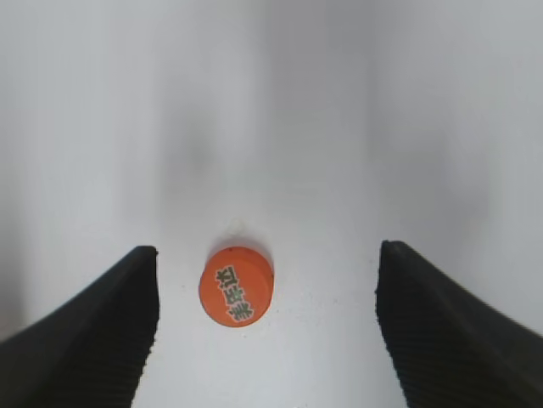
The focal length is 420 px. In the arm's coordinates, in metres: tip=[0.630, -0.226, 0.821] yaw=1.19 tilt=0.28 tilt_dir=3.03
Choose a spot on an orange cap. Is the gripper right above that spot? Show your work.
Orange cap: pixel (236, 282)
Spot straight below the gripper: (275, 234)
Offset right in the picture ≈ -0.014 m
Offset up in the picture ≈ -0.013 m
Picture right, in the arm's axes = (cos(yaw), sin(yaw)) = (cos(1.19), sin(1.19)) = (0.372, 0.928)
Picture up, in the arm's axes = (-sin(yaw), cos(yaw)) = (-0.928, 0.372)
Move = offset right · picture right + offset up · picture up = -0.014 · (0.372, 0.928) + (-0.013) · (-0.928, 0.372) = (0.007, -0.018) m
New position = tip + move = (0.630, -0.226) + (0.007, -0.018) = (0.637, -0.244) m
Length of the move = √(0.007² + (-0.018)²) = 0.019 m
Lined up (within 0.02 m)? 0.019 < 0.02, so yes
